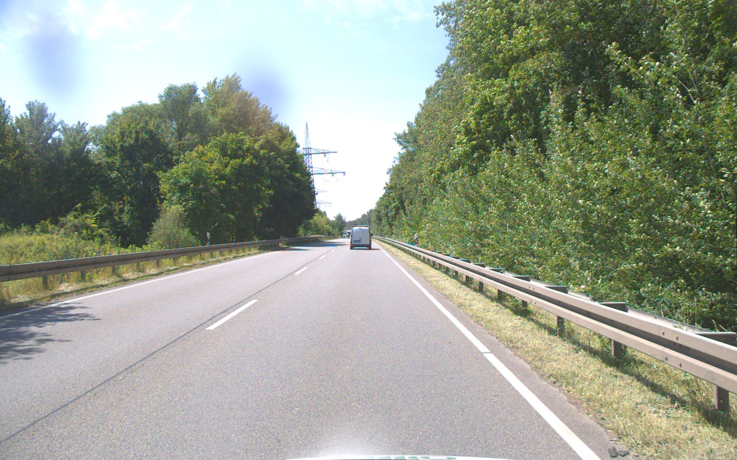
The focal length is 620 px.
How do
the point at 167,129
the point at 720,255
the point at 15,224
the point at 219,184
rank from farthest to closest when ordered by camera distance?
the point at 167,129 → the point at 15,224 → the point at 219,184 → the point at 720,255

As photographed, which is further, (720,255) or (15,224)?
(15,224)

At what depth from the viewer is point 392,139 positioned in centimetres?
7401

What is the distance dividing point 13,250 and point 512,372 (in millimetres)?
48441

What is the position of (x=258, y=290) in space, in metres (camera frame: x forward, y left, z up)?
(15.48, 2.88, -1.54)

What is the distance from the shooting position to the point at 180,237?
34.7 metres

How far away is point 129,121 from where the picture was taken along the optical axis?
195ft

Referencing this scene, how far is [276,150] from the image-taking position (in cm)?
6262

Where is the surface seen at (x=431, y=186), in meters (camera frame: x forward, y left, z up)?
(51.73, -4.76, 3.12)

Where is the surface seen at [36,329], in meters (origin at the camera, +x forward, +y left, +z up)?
(9.67, 5.28, -1.54)

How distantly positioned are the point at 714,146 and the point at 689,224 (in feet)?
3.67

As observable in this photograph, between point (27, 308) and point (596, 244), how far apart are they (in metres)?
11.4

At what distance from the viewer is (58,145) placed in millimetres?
55787

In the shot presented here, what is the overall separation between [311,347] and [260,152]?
43827mm

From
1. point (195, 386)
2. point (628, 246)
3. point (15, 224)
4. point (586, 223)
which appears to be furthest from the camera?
point (15, 224)

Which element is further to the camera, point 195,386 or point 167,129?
point 167,129

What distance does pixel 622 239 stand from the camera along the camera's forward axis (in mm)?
11543

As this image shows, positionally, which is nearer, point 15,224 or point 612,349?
point 612,349

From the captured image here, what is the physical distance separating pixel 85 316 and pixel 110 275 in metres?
8.03

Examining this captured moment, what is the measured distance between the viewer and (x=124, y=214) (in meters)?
63.4

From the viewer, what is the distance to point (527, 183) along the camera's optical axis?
15799 millimetres

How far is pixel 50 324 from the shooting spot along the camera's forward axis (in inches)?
393

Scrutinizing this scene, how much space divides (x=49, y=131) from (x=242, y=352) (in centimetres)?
5670
